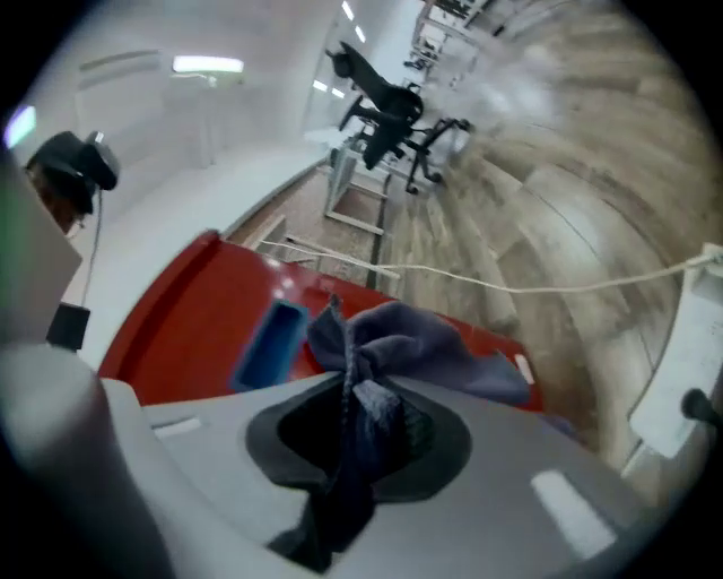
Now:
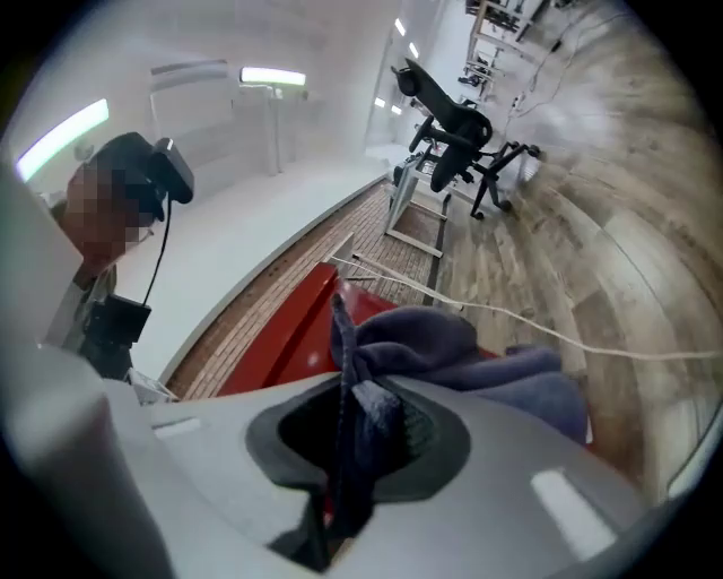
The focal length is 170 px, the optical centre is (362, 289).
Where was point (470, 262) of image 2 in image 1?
[406, 235]
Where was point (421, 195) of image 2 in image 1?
[361, 176]
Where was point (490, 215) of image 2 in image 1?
[424, 189]
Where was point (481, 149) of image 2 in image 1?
[413, 126]
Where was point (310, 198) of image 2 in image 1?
[244, 187]
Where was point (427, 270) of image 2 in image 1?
[369, 248]
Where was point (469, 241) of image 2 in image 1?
[405, 215]
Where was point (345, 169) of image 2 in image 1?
[282, 154]
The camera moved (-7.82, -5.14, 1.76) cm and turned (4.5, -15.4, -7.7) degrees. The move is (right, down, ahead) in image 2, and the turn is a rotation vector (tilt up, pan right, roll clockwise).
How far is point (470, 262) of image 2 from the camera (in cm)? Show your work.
Same point in image 1: (406, 235)
Lens distortion: too large to triangulate
Depth ≈ 105.6 cm
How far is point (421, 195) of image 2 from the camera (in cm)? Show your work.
Same point in image 1: (361, 176)
Lens distortion: too large to triangulate
Depth ≈ 308.6 cm
